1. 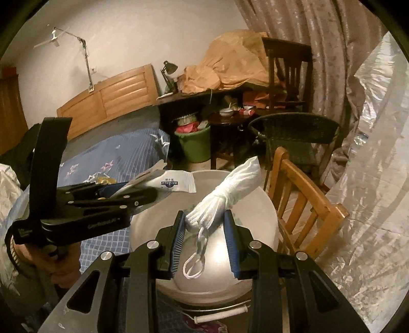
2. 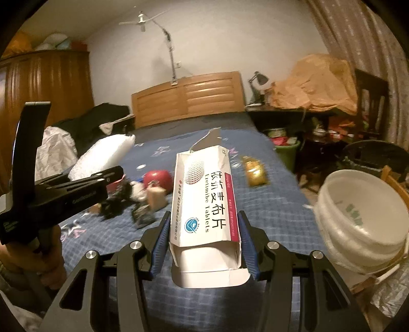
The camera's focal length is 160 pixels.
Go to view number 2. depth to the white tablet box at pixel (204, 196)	11.4 cm.
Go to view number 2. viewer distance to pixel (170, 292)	16.6 cm.
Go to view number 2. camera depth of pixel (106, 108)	209.1 cm.
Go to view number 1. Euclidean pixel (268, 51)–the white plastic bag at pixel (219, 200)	108.5 cm.
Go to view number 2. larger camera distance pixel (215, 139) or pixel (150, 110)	Pixel (150, 110).
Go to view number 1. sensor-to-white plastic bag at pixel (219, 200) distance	12.6 cm.
